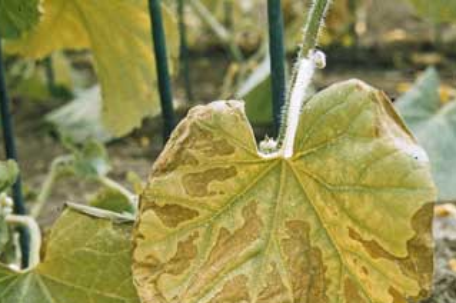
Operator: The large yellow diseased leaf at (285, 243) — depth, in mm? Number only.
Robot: 751
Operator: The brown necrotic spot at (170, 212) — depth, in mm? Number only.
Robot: 751
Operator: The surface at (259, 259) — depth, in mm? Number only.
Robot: 750
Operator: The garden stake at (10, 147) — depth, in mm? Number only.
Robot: 958
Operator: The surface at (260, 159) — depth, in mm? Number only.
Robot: 750
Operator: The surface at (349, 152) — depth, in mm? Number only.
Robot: 742
